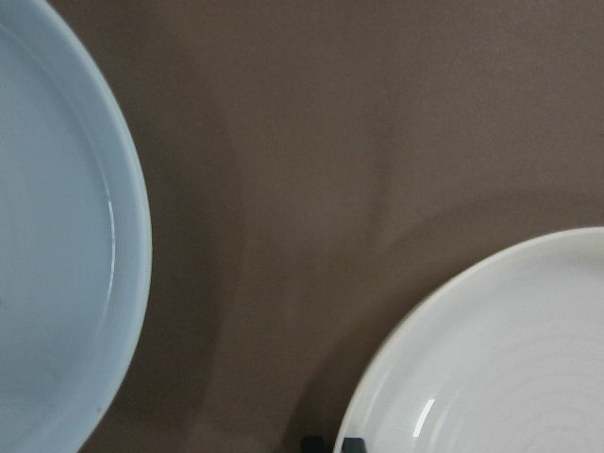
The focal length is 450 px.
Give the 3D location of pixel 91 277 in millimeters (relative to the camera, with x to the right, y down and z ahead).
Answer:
(-74, 15, 156)

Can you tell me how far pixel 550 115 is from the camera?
0.568 ft

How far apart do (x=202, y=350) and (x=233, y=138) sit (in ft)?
0.256

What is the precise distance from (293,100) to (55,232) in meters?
0.095

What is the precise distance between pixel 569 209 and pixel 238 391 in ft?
0.485

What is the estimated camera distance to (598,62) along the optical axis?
17.4 cm

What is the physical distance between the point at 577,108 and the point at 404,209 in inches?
3.15

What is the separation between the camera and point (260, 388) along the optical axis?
167 mm

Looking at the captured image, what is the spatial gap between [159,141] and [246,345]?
80 mm

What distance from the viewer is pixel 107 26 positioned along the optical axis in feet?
0.494

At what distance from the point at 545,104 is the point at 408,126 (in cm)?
5.6

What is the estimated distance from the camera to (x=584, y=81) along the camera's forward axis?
17.3 centimetres

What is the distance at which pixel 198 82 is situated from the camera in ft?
0.511

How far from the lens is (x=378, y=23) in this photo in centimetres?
16.1

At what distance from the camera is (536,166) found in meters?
0.174

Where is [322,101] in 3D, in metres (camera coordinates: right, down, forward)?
(0.008, -0.048, 0.161)

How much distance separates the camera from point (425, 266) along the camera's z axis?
17.2 centimetres

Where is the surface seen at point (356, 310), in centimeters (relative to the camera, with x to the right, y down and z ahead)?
(2.1, 2.9, 17.0)
